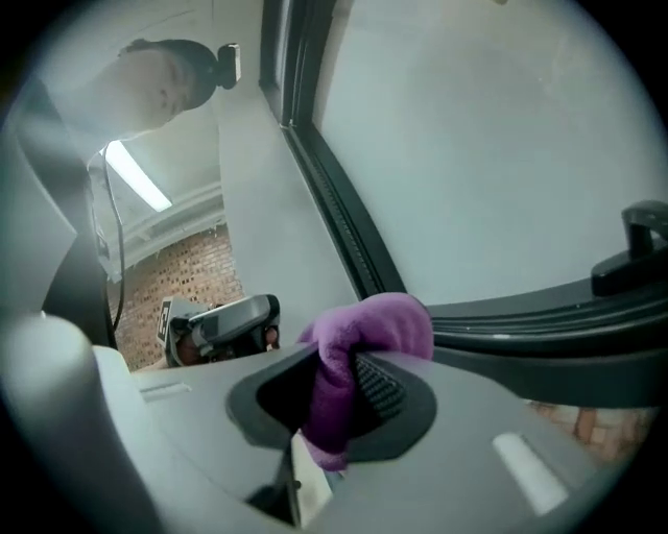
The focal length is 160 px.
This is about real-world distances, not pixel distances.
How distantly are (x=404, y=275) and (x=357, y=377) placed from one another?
31.8 cm

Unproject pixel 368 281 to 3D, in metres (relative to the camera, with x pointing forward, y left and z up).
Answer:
(0.376, -0.083, -0.037)

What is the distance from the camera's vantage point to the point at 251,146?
52.7cm

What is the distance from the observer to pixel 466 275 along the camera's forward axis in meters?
0.22

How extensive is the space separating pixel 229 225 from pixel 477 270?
1.988 ft

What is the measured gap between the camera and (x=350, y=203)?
41.1cm

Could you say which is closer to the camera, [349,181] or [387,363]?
[387,363]

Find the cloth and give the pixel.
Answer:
(371, 319)

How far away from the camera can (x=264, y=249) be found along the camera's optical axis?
425 mm

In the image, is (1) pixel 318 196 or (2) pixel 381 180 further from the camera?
(1) pixel 318 196

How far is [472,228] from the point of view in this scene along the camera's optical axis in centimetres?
19.0

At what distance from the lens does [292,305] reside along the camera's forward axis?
401mm

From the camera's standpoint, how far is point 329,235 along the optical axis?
47.4cm

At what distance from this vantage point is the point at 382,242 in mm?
397

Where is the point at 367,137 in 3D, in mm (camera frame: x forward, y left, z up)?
(295, -75, 291)

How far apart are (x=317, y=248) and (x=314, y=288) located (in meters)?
0.12

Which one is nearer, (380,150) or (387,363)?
(387,363)

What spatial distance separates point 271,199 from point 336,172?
0.22 meters
